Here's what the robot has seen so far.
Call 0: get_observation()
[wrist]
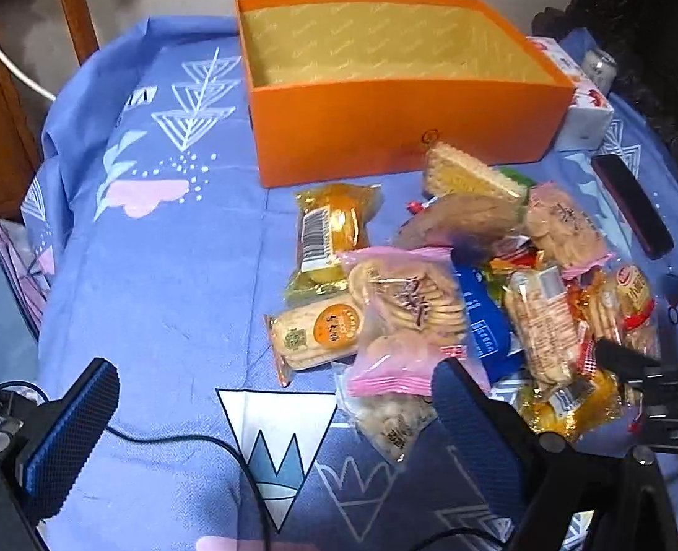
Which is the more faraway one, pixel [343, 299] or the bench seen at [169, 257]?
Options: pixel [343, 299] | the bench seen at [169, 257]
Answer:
the bench seen at [169, 257]
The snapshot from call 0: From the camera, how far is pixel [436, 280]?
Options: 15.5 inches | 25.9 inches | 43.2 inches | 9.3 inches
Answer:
9.3 inches
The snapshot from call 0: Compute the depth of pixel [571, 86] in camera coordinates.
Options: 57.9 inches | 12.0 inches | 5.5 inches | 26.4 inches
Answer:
12.0 inches
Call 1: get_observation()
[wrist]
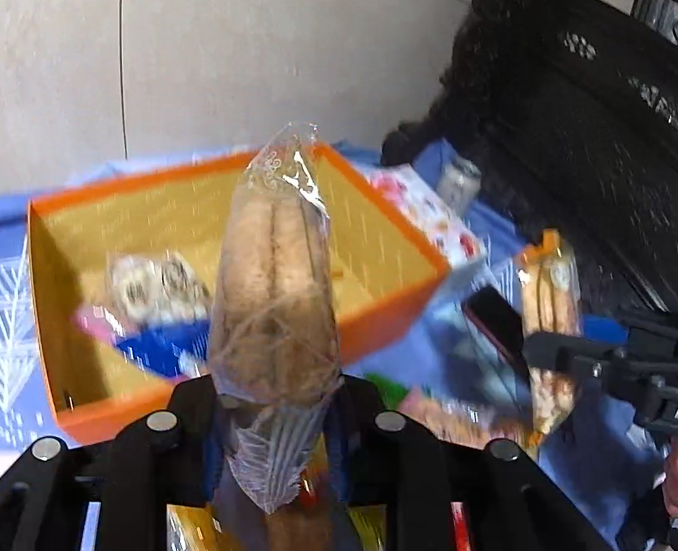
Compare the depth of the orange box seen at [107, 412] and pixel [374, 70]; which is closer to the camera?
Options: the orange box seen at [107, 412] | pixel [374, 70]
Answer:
the orange box seen at [107, 412]
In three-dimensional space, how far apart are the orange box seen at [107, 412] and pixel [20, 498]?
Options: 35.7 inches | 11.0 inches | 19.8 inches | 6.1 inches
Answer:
6.1 inches
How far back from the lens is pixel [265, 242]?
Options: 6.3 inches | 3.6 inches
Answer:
3.6 inches
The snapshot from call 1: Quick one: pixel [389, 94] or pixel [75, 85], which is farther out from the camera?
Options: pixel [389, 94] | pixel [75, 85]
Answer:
pixel [389, 94]
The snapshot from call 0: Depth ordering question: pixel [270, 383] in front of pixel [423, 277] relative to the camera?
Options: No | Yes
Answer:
No
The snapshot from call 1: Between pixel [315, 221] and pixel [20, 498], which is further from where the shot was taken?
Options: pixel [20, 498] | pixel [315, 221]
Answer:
pixel [315, 221]
